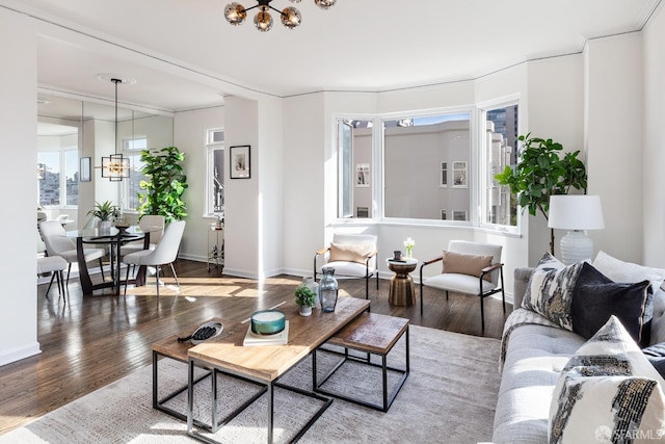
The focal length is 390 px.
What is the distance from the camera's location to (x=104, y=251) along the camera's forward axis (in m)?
5.71

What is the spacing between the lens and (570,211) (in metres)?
3.23

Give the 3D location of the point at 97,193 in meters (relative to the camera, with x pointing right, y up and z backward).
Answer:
(-3.75, 0.45, -6.17)

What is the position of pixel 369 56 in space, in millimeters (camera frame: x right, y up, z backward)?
(417, 1867, -4375)

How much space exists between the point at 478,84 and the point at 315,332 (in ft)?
13.8

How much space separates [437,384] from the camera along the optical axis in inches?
104

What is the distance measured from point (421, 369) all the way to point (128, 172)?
5171 mm

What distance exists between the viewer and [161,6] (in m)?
3.19

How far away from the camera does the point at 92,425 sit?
84.4 inches

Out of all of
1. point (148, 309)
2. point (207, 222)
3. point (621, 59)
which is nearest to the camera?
point (621, 59)

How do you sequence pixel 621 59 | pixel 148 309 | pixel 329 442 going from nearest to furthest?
1. pixel 329 442
2. pixel 621 59
3. pixel 148 309

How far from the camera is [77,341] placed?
337 cm

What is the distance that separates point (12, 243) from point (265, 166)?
11.0 feet

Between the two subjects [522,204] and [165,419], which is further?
[522,204]

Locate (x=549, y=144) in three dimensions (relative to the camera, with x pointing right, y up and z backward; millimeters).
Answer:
(2199, 791, -3930)

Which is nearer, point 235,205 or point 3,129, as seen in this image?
point 3,129

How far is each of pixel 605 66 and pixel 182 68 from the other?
176 inches

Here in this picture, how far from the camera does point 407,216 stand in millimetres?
5848

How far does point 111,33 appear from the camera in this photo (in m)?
3.71

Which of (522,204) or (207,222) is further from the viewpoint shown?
(207,222)

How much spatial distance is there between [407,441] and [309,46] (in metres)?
3.68

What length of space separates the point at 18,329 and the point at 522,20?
4931 millimetres

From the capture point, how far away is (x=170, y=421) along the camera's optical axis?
86.5 inches
